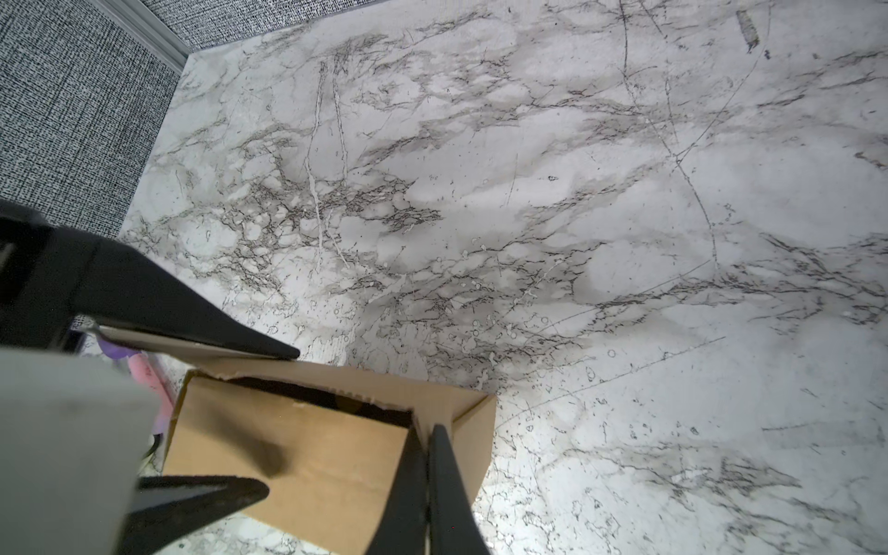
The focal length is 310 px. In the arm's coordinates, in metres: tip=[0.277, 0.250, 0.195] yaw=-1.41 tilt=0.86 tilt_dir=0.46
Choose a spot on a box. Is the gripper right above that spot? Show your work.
Box: pixel (306, 426)
Spot straight below the gripper: (501, 404)
Offset right in the picture: about -0.062 m
Offset up in the picture: about 0.000 m
Picture right, in the arm's axes = (cos(yaw), sin(yaw)) = (cos(-1.41), sin(-1.41)) = (0.160, -0.987)
Picture up, in the arm's axes = (-sin(yaw), cos(yaw)) = (0.987, 0.160)
Move = offset right * picture right + offset up * picture up = -0.062 * (0.160, -0.987) + 0.000 * (0.987, 0.160) = (-0.010, 0.061) m
Goal = tip + move = (0.277, 0.250) + (-0.010, 0.061) = (0.267, 0.311) m
Distance to move = sqrt((-0.010)^2 + 0.061^2) = 0.062 m
Lined up (within 0.02 m)? 0.062 >= 0.02, so no
